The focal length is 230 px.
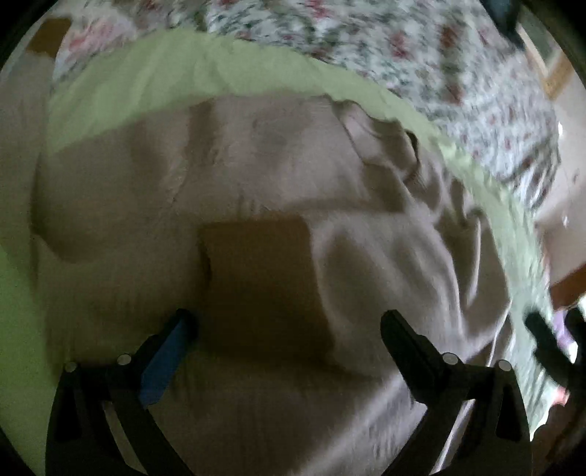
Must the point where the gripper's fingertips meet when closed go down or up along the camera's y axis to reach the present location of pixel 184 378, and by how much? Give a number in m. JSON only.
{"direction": "down", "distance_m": 0.034}

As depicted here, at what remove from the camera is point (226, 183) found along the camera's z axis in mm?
140

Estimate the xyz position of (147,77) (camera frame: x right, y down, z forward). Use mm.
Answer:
(-161, -192, 164)

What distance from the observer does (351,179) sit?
18.2 cm

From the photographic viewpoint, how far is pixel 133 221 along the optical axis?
11.4 centimetres

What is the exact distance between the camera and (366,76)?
1.006ft

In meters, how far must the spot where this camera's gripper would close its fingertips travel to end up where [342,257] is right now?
0.04

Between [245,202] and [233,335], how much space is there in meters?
0.08

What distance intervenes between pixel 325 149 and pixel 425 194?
13.4 centimetres

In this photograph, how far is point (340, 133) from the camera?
199 mm

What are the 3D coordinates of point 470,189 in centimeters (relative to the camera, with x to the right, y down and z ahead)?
(31.7, -10.0, 29.4)

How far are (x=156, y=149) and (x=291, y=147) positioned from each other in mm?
105

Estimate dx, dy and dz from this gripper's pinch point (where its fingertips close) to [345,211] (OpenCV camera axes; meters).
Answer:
(0.041, -0.061, 0.031)

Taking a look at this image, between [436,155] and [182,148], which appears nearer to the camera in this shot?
[182,148]

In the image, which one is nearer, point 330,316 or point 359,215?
point 330,316

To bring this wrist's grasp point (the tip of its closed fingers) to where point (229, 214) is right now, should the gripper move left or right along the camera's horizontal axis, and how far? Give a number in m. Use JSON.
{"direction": "left", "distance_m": 0.036}

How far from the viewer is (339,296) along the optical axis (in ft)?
0.43

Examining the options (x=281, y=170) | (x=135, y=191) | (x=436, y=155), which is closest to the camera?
(x=135, y=191)

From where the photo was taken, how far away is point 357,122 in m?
0.22

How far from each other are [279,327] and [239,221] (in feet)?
0.21

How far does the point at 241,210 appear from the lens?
137 millimetres

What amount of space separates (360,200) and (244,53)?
250 mm

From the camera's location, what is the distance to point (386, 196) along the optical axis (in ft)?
0.62

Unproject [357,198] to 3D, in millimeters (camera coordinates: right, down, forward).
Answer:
(56, -39, 177)

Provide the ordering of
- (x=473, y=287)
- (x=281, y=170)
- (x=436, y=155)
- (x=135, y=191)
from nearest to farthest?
(x=135, y=191) → (x=281, y=170) → (x=473, y=287) → (x=436, y=155)

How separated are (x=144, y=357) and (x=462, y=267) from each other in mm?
301
